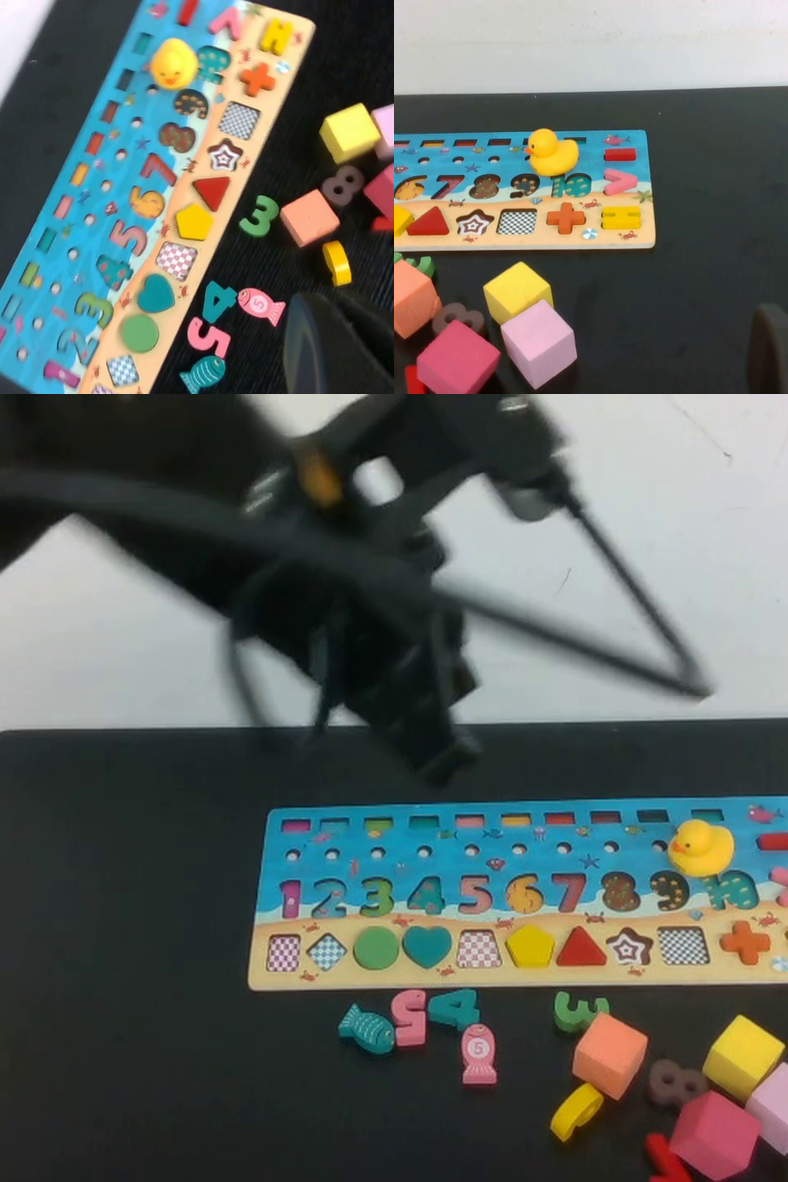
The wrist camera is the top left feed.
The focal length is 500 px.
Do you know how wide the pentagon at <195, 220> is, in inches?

About 1.4 in.

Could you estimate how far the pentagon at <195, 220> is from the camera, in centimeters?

About 47.9 cm.

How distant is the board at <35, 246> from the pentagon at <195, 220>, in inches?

About 6.6 in.

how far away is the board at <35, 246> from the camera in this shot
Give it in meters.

About 0.515 m.

